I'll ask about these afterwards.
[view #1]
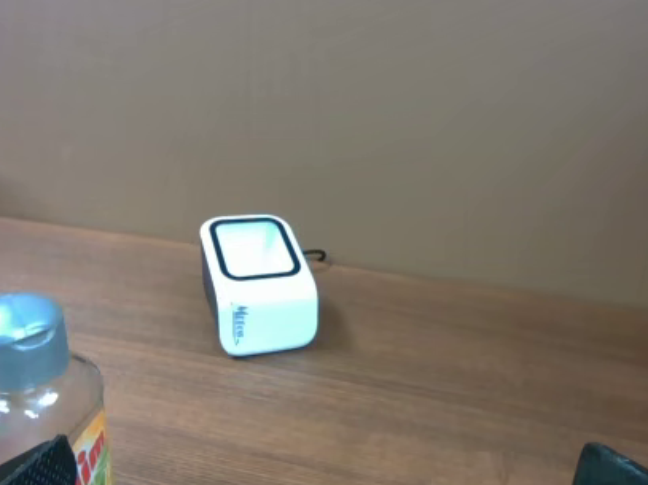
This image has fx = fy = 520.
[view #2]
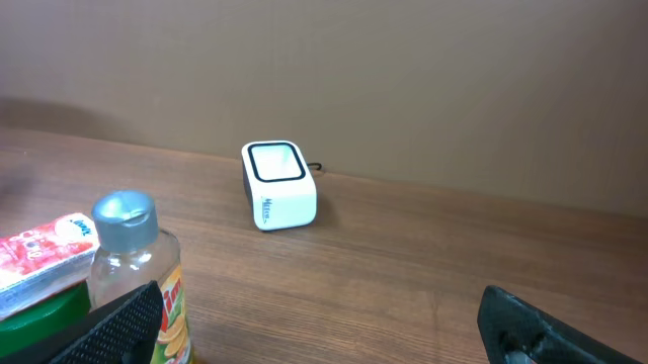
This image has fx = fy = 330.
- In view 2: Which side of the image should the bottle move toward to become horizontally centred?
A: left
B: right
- B
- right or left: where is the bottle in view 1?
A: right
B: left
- B
